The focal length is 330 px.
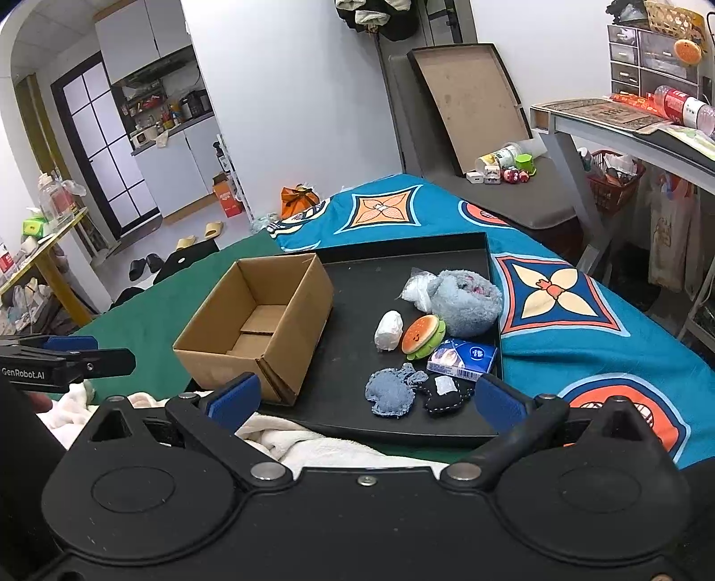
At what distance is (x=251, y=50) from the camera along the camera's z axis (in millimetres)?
1215

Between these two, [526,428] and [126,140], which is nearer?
[526,428]

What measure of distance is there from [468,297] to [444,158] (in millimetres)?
660

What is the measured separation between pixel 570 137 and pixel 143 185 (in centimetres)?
336.4

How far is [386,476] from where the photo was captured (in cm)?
5.6

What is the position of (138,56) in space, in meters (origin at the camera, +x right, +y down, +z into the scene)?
(-1.843, -1.910, 1.681)

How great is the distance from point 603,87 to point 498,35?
410 millimetres

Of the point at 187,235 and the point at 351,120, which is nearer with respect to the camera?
the point at 351,120

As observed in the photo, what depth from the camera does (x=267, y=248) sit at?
738 mm

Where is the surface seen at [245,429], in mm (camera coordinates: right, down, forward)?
(-128, 142, 312)

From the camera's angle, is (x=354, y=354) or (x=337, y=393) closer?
(x=337, y=393)

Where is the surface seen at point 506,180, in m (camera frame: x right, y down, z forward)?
(0.363, -0.295, 0.785)

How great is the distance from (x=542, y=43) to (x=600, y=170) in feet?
1.594

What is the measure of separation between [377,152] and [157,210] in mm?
2313

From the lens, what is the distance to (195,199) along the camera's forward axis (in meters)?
2.484

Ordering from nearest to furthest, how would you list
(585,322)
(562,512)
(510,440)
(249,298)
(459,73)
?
(562,512), (510,440), (585,322), (249,298), (459,73)

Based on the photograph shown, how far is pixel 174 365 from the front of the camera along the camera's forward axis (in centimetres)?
50.6

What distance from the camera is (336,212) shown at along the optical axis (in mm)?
775

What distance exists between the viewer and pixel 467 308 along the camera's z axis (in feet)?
1.211

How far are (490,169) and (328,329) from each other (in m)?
0.619

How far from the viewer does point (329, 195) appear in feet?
5.895

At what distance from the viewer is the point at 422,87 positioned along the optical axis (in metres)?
0.803

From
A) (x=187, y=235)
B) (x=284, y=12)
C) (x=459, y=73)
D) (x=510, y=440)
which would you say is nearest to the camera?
(x=510, y=440)
